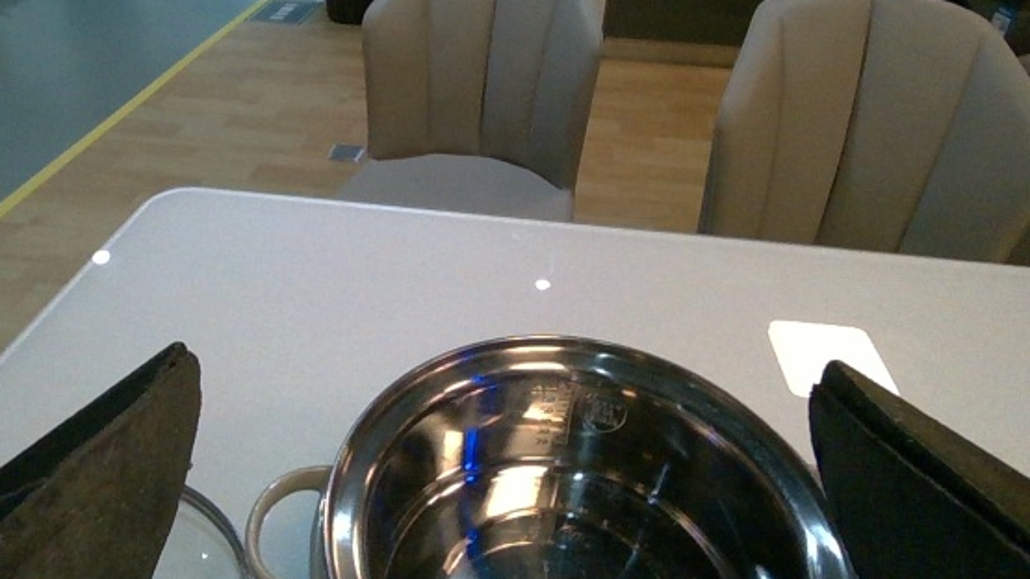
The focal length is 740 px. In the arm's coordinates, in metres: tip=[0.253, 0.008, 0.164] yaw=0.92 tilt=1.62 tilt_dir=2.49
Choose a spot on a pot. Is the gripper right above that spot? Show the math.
Pot: pixel (540, 492)
Spot straight below the gripper: below the image
Gap right in the image ≈ 0.062 m
Gap up in the image ≈ 0.233 m
Image right, in the arm's axes = (cos(yaw), sin(yaw)) = (cos(0.92), sin(0.92)) = (0.606, 0.796)
Image up, in the arm's axes = (-sin(yaw), cos(yaw)) = (-0.796, 0.606)
Move = gap right × image right + gap up × image up = 0.062 × (0.606, 0.796) + 0.233 × (-0.796, 0.606) = (-0.148, 0.191) m
Target = tip + move = (0.253, 0.008) + (-0.148, 0.191) = (0.105, 0.199) m
Length of the move = √((-0.148)² + 0.191²) = 0.242 m
Lined up (within 0.02 m)? 0.242 ≥ 0.02, so no
